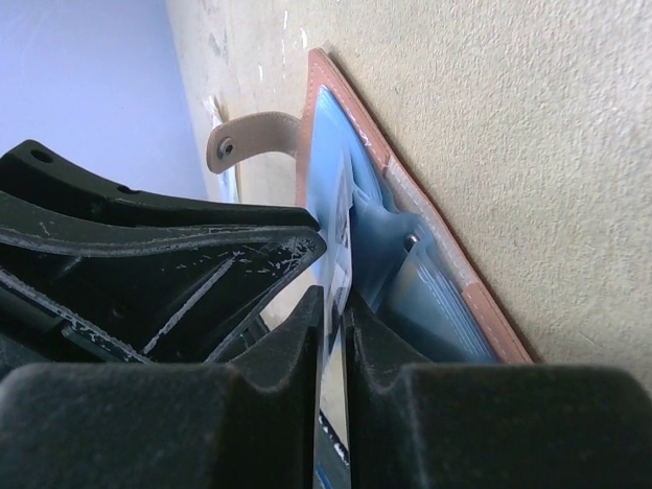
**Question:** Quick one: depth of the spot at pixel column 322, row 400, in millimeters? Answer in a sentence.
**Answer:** Looking through the camera, the spot at pixel column 322, row 400 is about 279 mm away.

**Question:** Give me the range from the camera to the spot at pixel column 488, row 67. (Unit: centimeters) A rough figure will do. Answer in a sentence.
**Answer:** The spot at pixel column 488, row 67 lies at roughly 8 cm from the camera.

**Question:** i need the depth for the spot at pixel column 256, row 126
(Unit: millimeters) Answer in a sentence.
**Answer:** The spot at pixel column 256, row 126 sits 178 mm from the camera.

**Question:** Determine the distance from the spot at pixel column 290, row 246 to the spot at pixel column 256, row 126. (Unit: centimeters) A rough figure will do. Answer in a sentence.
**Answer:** The estimated distance from the spot at pixel column 256, row 126 to the spot at pixel column 290, row 246 is 6 cm.

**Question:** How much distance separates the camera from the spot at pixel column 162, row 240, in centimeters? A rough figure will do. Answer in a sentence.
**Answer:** The camera sees the spot at pixel column 162, row 240 at a depth of 14 cm.

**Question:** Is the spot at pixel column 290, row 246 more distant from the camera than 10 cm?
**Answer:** yes

